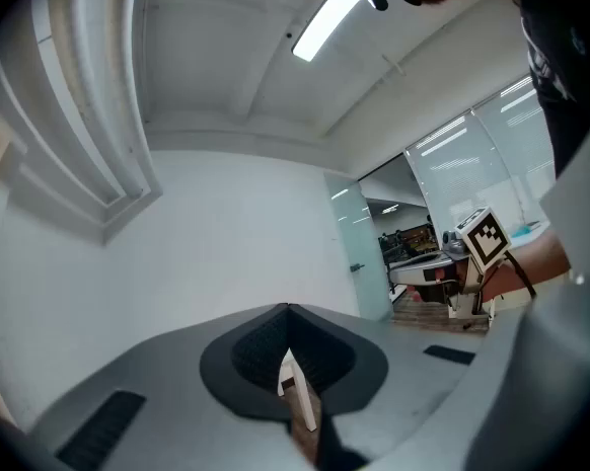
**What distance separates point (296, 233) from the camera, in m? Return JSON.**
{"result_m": 1.68}

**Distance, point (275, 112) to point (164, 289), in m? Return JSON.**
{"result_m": 2.78}

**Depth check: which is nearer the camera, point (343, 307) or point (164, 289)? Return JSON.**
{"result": "point (164, 289)"}

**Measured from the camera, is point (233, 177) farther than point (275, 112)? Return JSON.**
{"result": false}

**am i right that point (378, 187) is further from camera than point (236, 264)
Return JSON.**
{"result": true}

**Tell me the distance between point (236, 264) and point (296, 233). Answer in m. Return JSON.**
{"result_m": 0.72}

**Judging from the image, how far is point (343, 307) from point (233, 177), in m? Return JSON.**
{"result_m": 1.97}

